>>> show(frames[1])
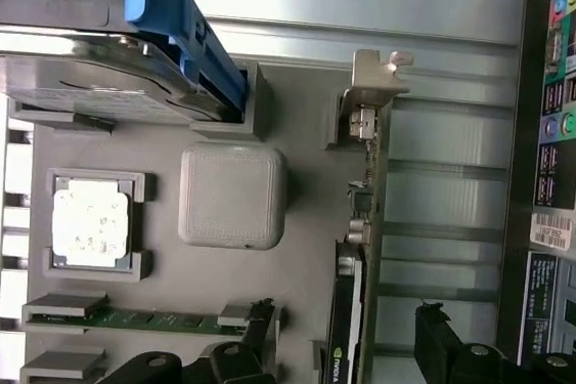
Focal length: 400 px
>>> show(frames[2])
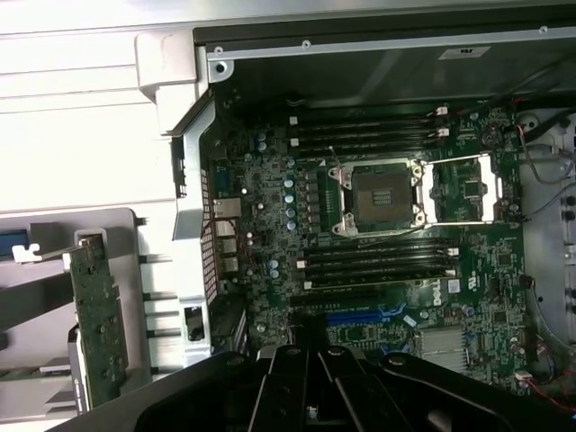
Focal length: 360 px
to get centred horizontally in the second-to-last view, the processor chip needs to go right.
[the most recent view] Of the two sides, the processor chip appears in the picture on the right.
